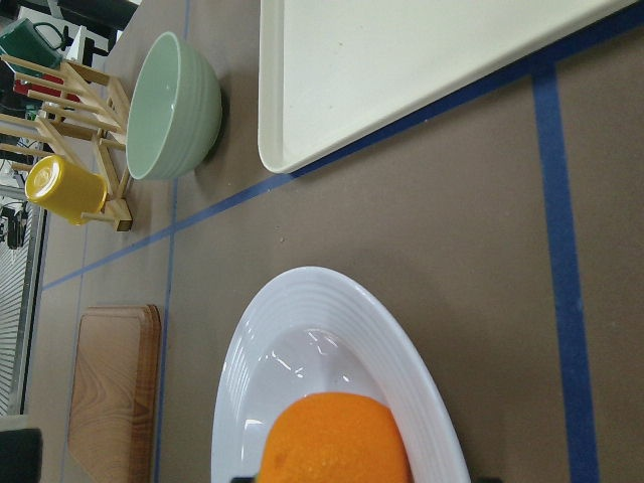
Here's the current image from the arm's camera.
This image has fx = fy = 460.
Of the surface at (108, 405) and the surface at (414, 130), the shallower in depth is the surface at (414, 130).
The distance from the camera to the surface at (123, 62) comes out to 75.8 cm.
Out of the surface at (264, 113) and the surface at (322, 277), closest to the camera is the surface at (322, 277).
In this photo, of the surface at (524, 72) and the surface at (161, 28), the one closer to the camera is the surface at (524, 72).
